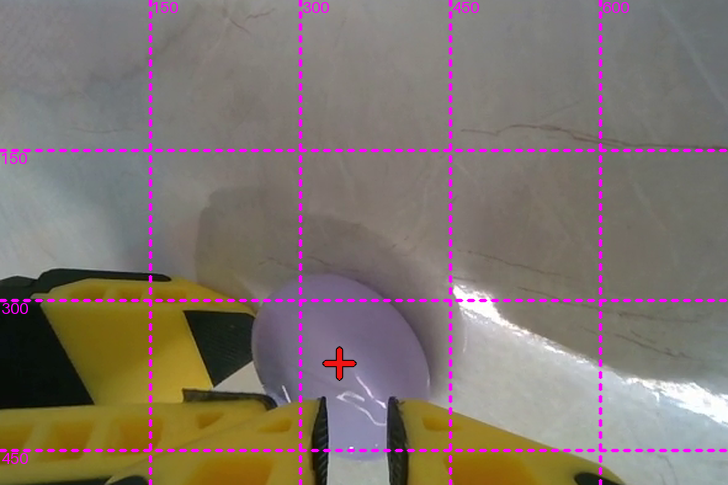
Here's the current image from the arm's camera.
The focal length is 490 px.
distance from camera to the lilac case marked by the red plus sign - 11.0 centimeters
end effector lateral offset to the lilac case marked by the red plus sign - Left by 0.4 centimeters
